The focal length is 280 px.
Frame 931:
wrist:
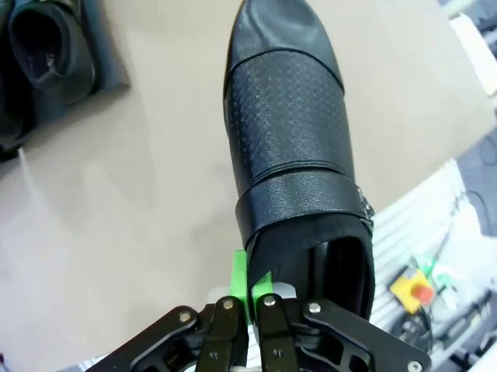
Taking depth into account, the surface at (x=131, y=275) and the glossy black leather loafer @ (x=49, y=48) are thirteen inches apart.
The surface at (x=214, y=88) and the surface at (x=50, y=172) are eleven inches apart.
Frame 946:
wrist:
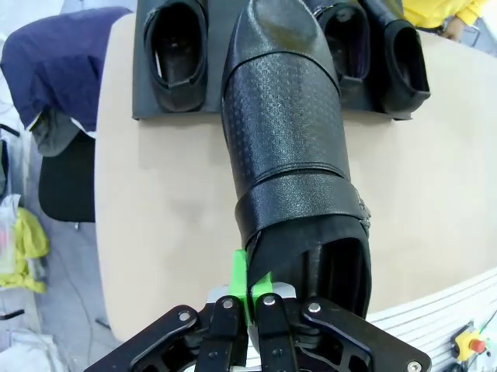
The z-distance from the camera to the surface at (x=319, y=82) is six inches.
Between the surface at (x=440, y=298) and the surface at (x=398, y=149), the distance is eighteen inches.
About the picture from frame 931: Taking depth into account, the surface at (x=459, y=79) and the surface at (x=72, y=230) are thirty inches apart.
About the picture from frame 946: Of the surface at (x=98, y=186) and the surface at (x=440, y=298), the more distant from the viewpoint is the surface at (x=440, y=298).
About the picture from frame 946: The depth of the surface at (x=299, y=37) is six inches.
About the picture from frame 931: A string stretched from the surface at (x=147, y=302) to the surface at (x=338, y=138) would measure fourteen inches.
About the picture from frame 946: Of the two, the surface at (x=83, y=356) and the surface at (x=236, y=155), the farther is the surface at (x=83, y=356).
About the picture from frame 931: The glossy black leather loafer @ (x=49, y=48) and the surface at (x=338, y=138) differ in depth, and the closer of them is the surface at (x=338, y=138).
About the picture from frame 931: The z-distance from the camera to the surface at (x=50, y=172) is fourteen inches.
